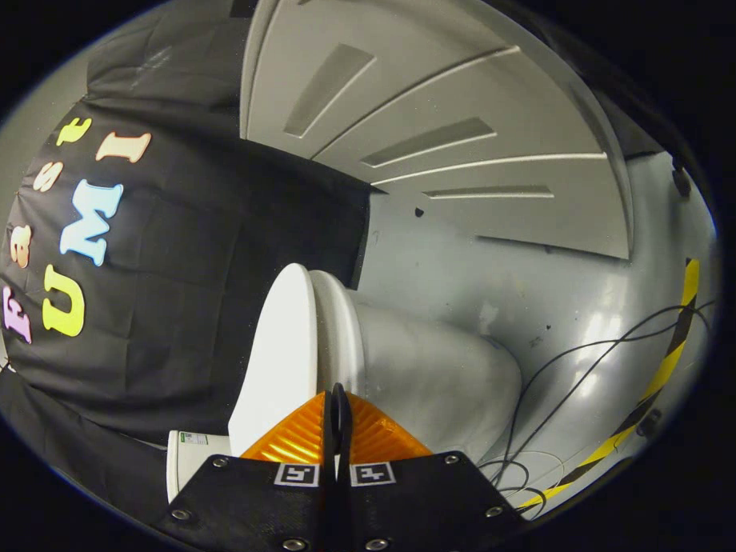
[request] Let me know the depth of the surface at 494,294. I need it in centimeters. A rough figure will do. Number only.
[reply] 56
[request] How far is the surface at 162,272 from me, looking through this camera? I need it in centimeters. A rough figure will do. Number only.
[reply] 77
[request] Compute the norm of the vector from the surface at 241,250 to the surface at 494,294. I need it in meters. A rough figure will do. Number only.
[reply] 0.89
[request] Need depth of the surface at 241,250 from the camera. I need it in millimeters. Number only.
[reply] 943
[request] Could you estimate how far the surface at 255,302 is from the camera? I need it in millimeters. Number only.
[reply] 972
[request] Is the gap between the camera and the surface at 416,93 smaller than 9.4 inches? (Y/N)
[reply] Y
